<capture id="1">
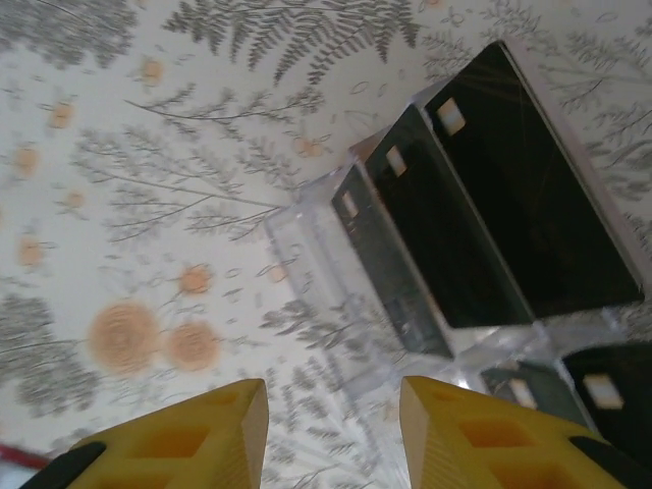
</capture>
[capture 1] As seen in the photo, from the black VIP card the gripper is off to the left.
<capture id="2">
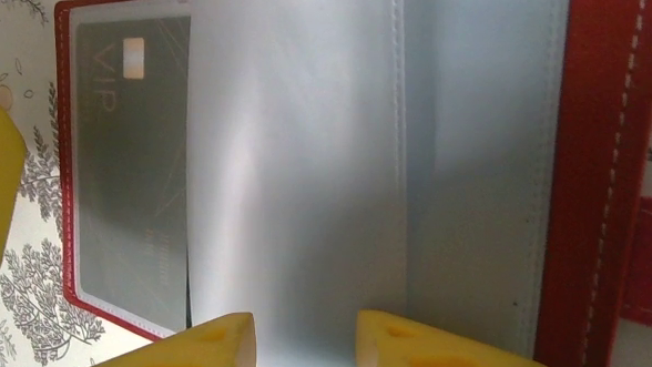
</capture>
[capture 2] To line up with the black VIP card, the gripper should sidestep left.
